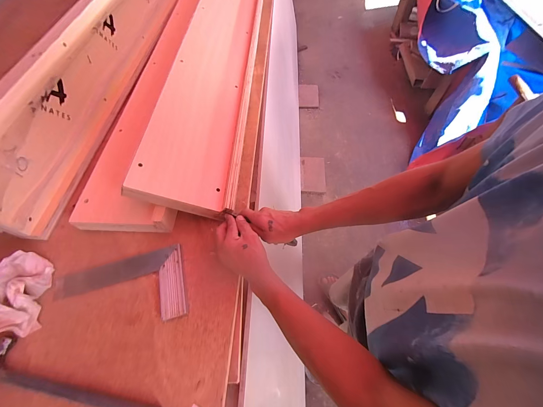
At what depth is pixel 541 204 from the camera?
0.182 m

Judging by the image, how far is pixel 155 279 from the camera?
48.6 cm

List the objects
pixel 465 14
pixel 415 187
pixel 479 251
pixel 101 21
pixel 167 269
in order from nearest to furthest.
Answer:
pixel 479 251 → pixel 415 187 → pixel 167 269 → pixel 101 21 → pixel 465 14

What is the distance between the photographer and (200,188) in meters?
0.517

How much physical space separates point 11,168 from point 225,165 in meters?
0.403

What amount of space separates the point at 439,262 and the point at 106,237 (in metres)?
0.598

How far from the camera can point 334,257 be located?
138.1 cm

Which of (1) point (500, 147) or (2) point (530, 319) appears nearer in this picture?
(2) point (530, 319)

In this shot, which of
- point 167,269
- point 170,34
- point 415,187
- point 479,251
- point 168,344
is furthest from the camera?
point 170,34

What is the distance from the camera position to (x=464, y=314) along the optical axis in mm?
209

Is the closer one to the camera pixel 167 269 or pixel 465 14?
pixel 167 269

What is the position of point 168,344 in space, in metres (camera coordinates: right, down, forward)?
(-0.176, 0.242, 0.433)

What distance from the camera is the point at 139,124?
694 mm

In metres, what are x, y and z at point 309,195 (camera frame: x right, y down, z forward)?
(0.236, -0.051, 1.585)

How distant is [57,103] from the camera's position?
57.3 cm

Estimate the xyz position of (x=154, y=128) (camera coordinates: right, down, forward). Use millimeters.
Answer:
(-250, -161, 541)

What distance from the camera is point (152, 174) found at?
0.482 metres

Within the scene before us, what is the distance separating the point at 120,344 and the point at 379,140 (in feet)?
6.246

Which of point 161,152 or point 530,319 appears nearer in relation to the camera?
point 530,319

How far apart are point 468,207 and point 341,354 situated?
8.94 inches

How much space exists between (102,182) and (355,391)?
0.607 meters

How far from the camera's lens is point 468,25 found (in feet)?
4.938

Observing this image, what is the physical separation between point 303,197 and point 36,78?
4.186 ft
